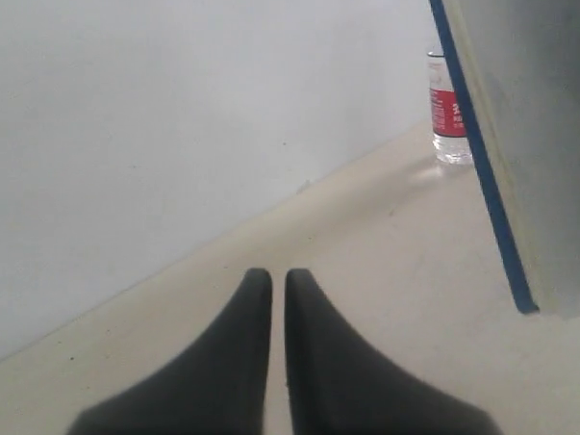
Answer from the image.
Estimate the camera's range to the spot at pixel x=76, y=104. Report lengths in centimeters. About 37.5 centimetres.
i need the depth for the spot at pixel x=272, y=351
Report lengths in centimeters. About 35.8 centimetres.
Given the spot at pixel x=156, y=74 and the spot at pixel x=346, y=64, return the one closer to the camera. The spot at pixel x=156, y=74.
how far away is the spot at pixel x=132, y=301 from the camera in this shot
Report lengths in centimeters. About 45.0 centimetres.
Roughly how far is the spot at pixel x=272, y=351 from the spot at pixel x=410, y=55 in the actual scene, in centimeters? About 40.4 centimetres.
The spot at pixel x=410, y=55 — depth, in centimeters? About 57.7 centimetres.
